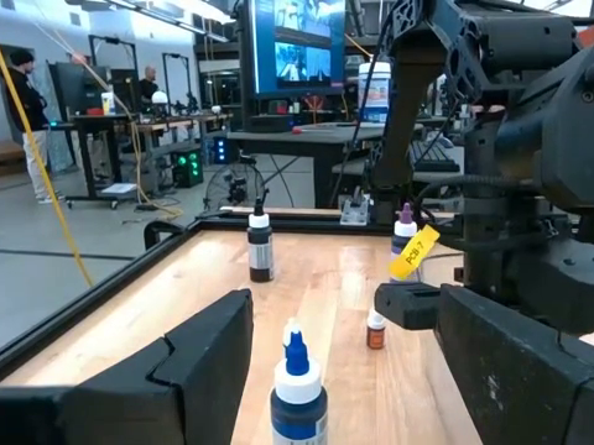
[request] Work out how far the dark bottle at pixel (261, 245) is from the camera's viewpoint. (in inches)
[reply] 21.5 inches, roughly.
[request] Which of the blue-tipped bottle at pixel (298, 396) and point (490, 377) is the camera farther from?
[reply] The blue-tipped bottle at pixel (298, 396) is the more distant one.
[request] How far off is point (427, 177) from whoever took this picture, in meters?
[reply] It's about 0.957 meters away.
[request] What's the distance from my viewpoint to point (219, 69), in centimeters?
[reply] Estimated at 502.8 centimeters.
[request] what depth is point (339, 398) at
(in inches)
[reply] Depth: 13.4 inches.
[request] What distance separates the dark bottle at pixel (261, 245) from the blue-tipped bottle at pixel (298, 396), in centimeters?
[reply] They're about 33.1 centimeters apart.
